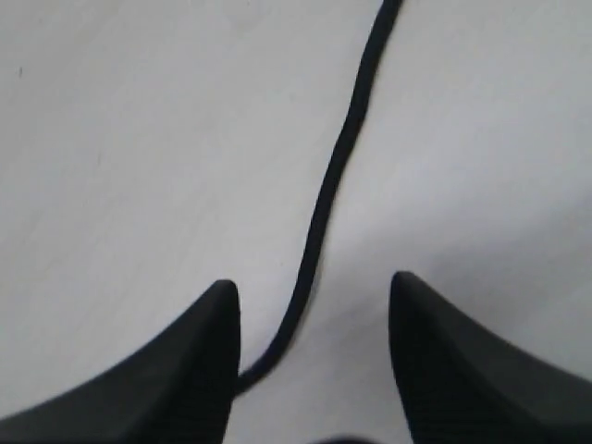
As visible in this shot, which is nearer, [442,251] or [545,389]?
[545,389]

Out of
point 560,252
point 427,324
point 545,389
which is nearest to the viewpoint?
point 545,389

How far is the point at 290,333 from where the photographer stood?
0.19 metres

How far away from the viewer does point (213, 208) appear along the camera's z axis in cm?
20.9

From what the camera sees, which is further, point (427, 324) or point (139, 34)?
point (139, 34)

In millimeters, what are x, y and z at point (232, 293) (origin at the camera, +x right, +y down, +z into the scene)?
(-15, 21, 109)

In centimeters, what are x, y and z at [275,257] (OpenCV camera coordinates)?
(-0.9, 2.3, 19.8)

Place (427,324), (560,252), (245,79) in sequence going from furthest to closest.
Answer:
1. (245,79)
2. (560,252)
3. (427,324)

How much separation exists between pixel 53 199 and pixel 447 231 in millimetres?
191

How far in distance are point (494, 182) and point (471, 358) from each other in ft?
0.39

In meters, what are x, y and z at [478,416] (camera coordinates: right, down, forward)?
(0.025, 0.029, 0.064)

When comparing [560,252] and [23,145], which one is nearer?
[560,252]

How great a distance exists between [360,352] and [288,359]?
0.03 metres

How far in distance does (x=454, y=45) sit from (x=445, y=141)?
40 millimetres

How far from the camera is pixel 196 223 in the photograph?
8.29 inches

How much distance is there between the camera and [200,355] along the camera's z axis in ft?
0.27

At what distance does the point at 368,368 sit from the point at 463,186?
0.269 ft

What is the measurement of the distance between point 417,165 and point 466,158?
1.9 cm

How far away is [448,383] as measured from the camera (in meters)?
0.08

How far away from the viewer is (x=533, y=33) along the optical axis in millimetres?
180

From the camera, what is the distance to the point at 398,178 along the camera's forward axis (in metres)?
0.19

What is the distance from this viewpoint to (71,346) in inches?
8.73

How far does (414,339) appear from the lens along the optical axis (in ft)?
0.32
